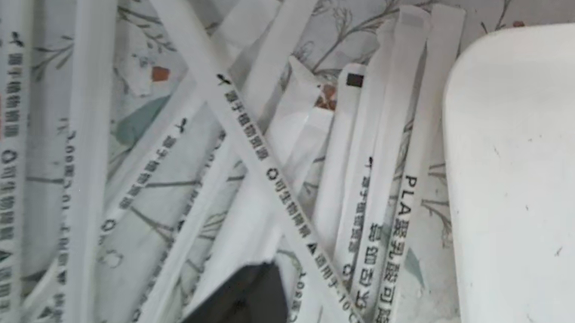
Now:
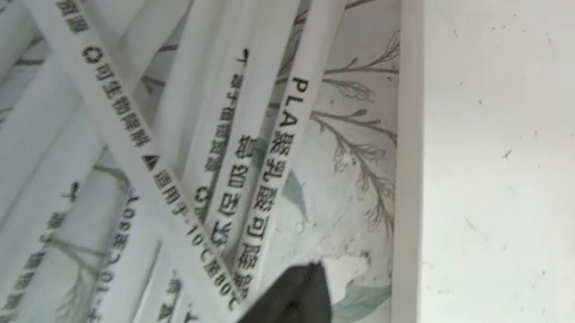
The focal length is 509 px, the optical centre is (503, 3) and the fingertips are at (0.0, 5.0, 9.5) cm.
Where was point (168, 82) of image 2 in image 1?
[320, 185]
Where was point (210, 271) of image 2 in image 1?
out of view
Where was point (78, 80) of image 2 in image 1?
[265, 192]
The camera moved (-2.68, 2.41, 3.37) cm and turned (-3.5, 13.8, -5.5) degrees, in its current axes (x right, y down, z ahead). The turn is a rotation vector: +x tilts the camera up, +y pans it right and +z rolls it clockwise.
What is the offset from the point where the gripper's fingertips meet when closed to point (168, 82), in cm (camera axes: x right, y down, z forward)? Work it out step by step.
Same point in image 1: (320, 185)
Lens distortion: small, but non-square pixels can throw off triangulation
Estimated depth ≈ 14.0 cm
Right of the camera ≈ -9.2 cm
Down from the camera ≈ 2.0 cm
Offset = (right, down, depth) − fingertips = (-9.2, 2.0, 14.0) − (0.0, 5.0, 9.5) = (-9.2, -3.0, 4.5) cm
Between the fingers? no
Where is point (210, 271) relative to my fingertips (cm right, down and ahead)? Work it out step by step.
Same point in image 1: out of view, so can't triangulate
Estimated depth ≈ 14.0 cm
Right of the camera ≈ -8.0 cm
Down from the camera ≈ 6.9 cm
Offset = (right, down, depth) − fingertips = (-8.0, 6.9, 14.0) − (0.0, 5.0, 9.5) = (-8.0, 1.9, 4.5) cm
Between the fingers? no
